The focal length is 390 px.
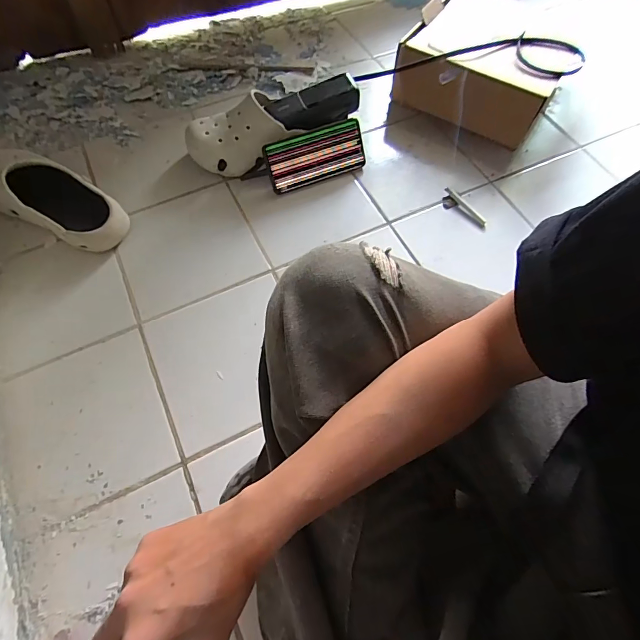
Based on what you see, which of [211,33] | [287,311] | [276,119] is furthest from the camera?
[211,33]

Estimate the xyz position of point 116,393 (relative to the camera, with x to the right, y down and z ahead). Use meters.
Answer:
(-0.261, 0.094, 0.506)

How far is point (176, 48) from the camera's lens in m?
0.837

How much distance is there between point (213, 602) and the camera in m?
0.236

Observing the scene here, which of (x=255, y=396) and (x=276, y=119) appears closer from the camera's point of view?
(x=255, y=396)

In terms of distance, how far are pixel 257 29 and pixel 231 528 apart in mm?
1016

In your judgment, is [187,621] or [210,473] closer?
[187,621]

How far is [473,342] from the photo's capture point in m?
0.274

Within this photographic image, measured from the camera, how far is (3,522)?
0.431m

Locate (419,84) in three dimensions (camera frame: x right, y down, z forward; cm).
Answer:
(17.1, -40.5, 67.9)

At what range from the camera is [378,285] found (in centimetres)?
31.1

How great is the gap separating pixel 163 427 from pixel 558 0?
50.01 inches

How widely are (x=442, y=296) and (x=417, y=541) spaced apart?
195 millimetres

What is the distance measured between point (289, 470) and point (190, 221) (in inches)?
19.03

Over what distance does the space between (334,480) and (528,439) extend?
166mm

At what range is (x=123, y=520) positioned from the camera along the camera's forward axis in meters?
0.445

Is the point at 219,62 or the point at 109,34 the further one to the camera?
the point at 109,34

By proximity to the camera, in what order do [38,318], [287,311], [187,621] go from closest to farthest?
1. [187,621]
2. [287,311]
3. [38,318]

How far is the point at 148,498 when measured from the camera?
1.494ft

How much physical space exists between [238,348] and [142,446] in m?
0.166

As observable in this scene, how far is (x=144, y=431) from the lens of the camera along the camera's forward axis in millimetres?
489

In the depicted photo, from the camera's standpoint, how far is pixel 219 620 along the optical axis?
0.242 metres

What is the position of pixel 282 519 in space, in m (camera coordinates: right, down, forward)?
(-0.023, 0.126, 0.249)
